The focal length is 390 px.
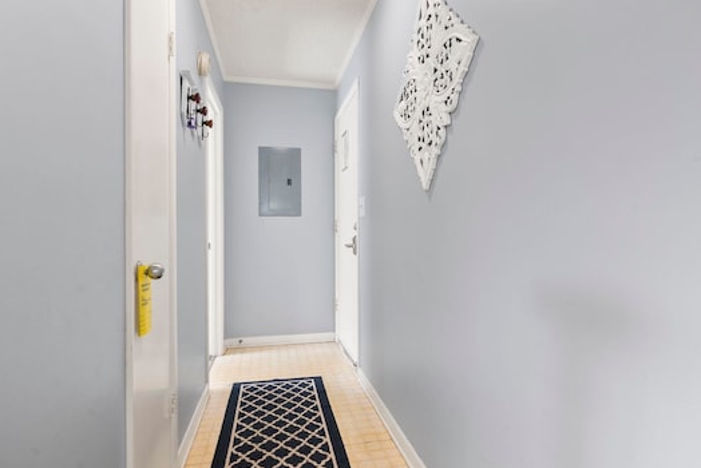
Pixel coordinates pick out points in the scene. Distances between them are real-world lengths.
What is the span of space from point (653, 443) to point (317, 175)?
3.22 m

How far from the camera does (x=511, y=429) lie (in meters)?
1.02

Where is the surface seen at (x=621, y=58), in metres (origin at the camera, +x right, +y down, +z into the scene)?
(0.49, -0.32, 0.67)

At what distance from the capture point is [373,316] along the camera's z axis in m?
2.40

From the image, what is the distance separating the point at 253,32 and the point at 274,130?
965 millimetres

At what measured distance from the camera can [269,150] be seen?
354 centimetres

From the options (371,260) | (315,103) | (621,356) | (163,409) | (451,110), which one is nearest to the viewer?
(621,356)

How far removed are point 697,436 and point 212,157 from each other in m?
3.14

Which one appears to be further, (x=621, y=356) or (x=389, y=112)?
(x=389, y=112)

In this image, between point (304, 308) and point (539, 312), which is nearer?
point (539, 312)

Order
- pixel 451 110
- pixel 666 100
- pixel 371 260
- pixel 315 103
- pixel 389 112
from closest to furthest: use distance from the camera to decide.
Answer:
pixel 666 100 → pixel 451 110 → pixel 389 112 → pixel 371 260 → pixel 315 103

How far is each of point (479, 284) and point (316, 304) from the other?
2640 mm

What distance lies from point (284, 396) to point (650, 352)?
221cm

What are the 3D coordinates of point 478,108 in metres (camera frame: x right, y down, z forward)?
(0.39, -0.38, 1.14)

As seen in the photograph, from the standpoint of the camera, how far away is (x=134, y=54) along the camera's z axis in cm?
116

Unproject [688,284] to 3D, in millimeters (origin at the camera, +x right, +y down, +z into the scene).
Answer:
(519, 76, 579)

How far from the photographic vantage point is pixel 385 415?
213 cm

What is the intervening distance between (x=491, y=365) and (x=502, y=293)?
0.22 m

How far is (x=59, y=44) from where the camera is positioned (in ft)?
2.51

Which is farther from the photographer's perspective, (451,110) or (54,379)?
(451,110)

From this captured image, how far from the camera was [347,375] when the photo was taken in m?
2.84

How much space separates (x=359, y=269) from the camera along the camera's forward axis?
272 cm

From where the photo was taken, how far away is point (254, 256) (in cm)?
355
